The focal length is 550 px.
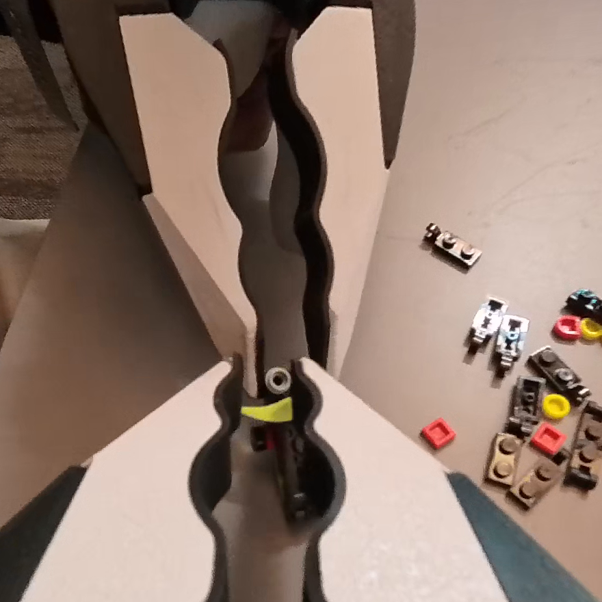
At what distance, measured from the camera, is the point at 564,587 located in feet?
0.227

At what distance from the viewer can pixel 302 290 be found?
0.215 metres

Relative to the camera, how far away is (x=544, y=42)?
0.289m

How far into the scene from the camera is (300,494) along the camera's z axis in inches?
6.20

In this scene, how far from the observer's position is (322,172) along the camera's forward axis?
16.1 cm

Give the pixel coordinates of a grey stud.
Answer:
(276, 380)

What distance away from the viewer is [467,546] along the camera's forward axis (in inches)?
2.97
